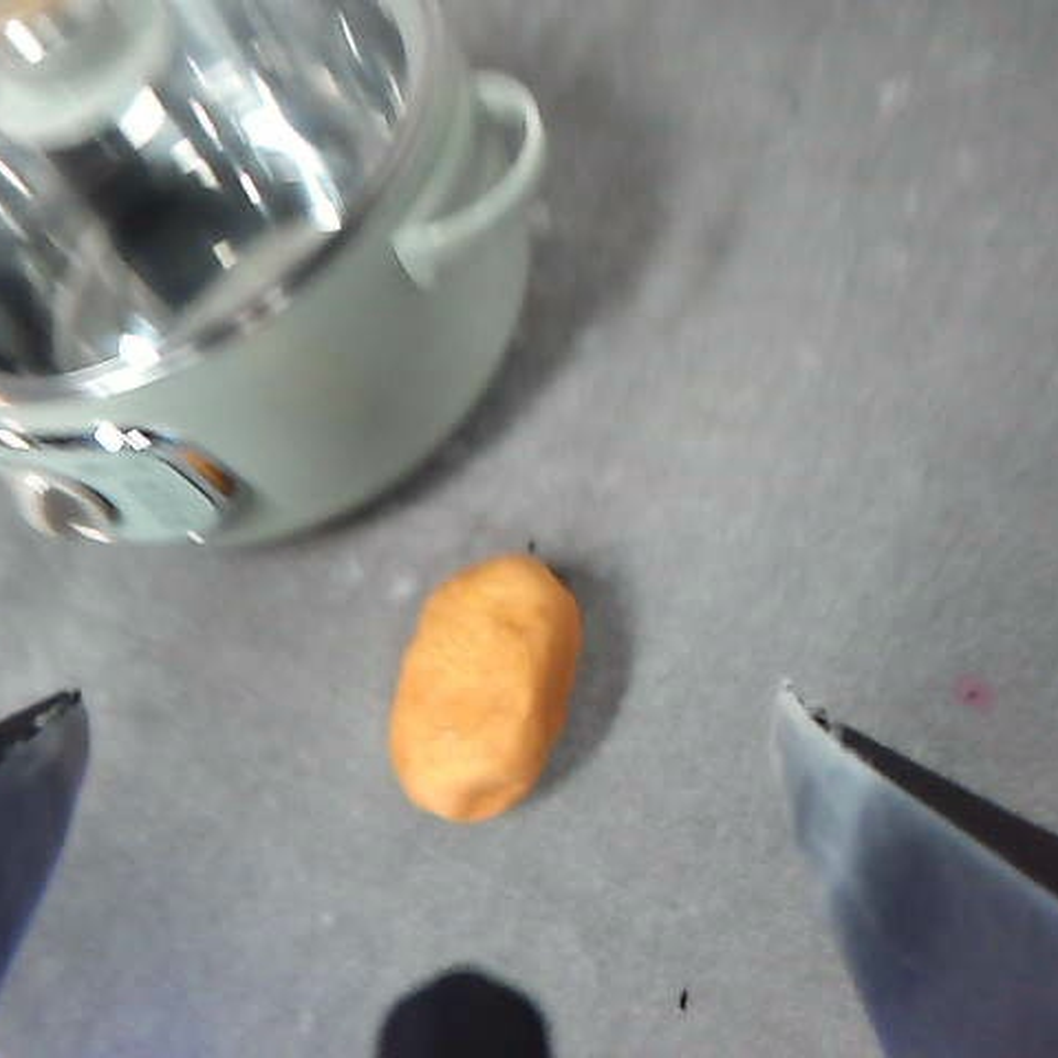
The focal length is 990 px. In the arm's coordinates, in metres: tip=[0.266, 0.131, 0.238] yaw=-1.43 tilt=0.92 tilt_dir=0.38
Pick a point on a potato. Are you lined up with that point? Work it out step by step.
Potato: at (488, 688)
Where the gripper would land if lowered straight down: (645, 935)
Error right in the picture ≈ -0.037 m
Error up in the picture ≈ 0.067 m
Picture right, in the arm's axes = (cos(yaw), sin(yaw)) = (cos(-1.43), sin(-1.43)) = (0.140, -0.990)
Picture up, in the arm's axes = (-sin(yaw), cos(yaw)) = (0.990, 0.140)
Move = error right * picture right + error up * picture up = -0.037 * (0.140, -0.990) + 0.067 * (0.990, 0.140) = (0.061, 0.046) m
New position = tip + move = (0.266, 0.131) + (0.061, 0.046) = (0.327, 0.177) m
Distance to move = sqrt(0.061^2 + 0.046^2) = 0.076 m
Lined up (within 0.02 m)? 0.076 >= 0.02, so no
